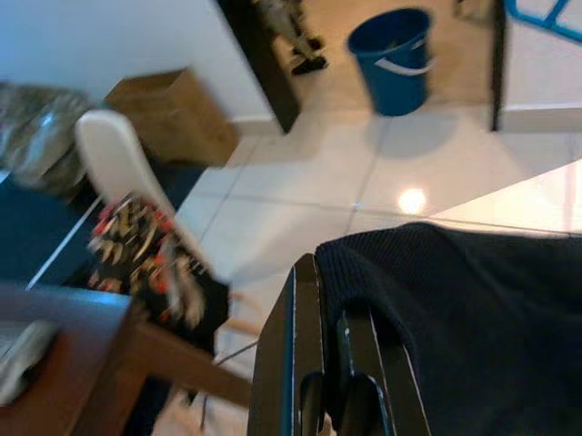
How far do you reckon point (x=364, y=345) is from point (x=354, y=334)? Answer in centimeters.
0.3 centimetres

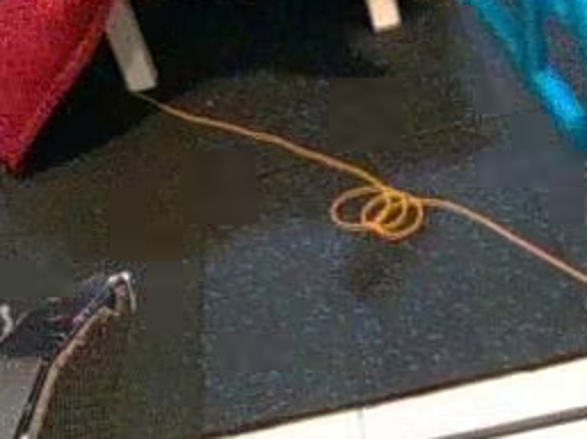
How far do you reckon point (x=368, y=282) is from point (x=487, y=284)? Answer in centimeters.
14.4 centimetres

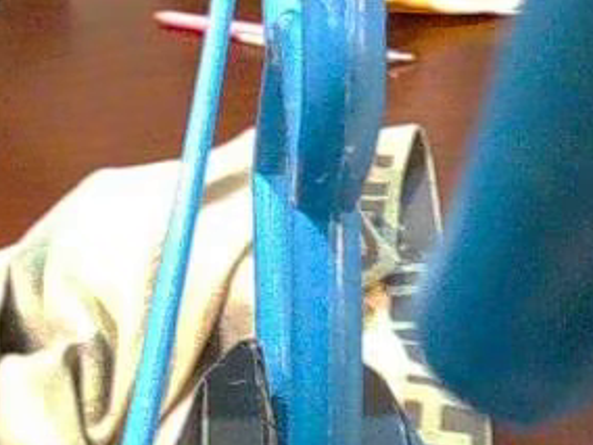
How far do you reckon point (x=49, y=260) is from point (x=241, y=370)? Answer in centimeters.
17.2 centimetres

